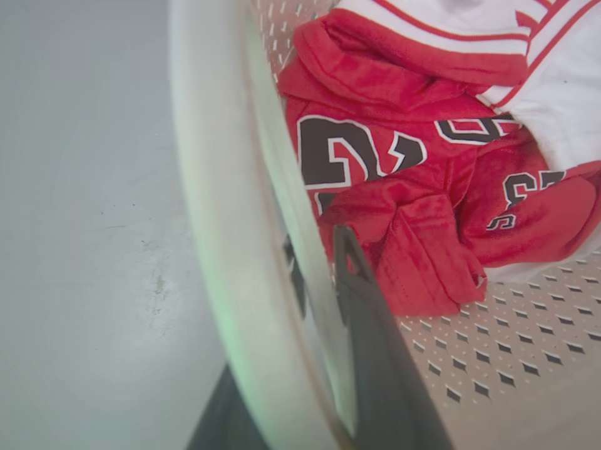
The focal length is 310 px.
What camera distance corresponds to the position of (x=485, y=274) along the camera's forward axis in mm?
215

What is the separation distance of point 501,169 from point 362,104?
113mm

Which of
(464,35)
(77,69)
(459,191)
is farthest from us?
(77,69)

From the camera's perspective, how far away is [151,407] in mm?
297

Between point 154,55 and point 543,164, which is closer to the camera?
point 543,164

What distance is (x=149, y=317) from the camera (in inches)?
12.08

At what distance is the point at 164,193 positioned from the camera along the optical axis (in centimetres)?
28.6

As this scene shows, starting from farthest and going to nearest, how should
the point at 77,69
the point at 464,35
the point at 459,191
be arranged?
the point at 77,69
the point at 459,191
the point at 464,35

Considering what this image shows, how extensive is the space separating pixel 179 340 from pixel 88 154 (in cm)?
19.4

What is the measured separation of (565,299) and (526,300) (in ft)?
0.086

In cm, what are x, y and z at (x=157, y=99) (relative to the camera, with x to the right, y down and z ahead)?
(-13.4, -11.8, 29.3)

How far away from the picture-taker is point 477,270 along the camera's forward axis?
0.212 meters

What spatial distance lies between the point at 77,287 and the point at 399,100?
34.4 centimetres

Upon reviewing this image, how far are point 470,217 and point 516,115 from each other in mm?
75

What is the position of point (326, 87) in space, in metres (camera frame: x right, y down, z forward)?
(0.016, -0.083, 0.181)

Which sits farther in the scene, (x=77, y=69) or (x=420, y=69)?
(x=77, y=69)

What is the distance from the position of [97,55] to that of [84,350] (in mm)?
274

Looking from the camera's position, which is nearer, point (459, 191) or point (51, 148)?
point (459, 191)

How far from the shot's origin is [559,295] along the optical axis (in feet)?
0.667

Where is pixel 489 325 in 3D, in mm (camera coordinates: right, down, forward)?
(134, 72, 207)

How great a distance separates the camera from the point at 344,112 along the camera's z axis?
0.186 m

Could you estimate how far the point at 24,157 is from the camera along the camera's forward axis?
29.4 cm

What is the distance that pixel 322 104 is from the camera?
0.187m
